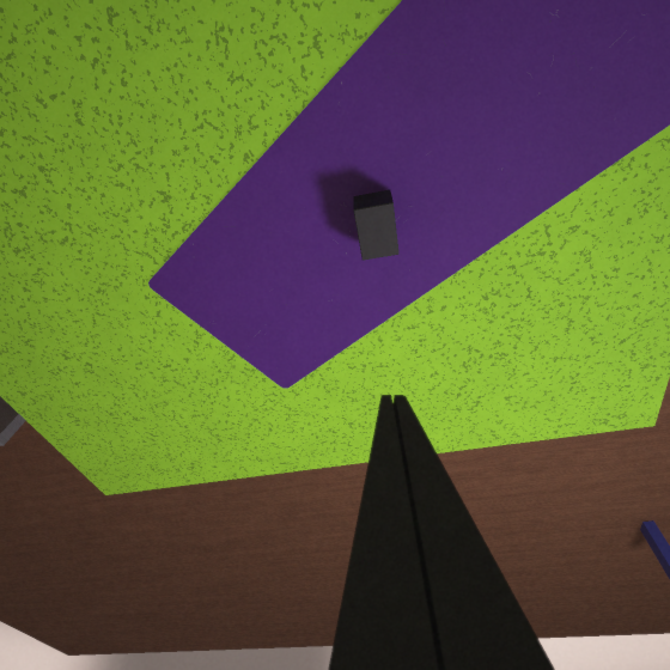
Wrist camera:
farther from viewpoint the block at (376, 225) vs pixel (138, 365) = pixel (138, 365)
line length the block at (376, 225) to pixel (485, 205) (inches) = 5
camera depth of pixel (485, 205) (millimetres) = 410
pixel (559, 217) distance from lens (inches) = 16
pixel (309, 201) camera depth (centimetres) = 42
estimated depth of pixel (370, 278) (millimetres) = 466
